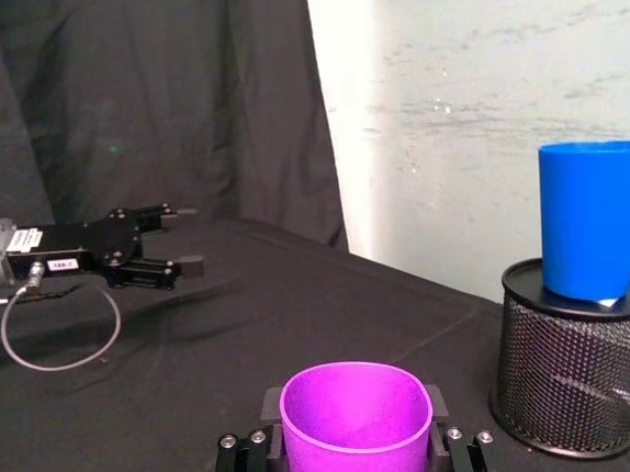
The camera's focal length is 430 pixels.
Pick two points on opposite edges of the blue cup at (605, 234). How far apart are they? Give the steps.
True size ≈ 9.3 cm
Edges: (605, 142), (605, 299)
Size in pixels = 299 - 142 = 157 px
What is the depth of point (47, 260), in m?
0.348
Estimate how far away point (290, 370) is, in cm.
36.8
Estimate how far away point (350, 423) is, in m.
0.170
